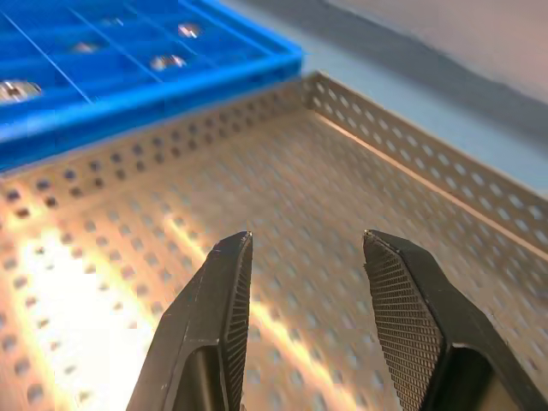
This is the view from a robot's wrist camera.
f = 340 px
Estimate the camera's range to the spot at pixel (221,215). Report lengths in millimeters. 269
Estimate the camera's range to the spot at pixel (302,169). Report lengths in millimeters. 321
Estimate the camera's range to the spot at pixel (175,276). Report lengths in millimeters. 229
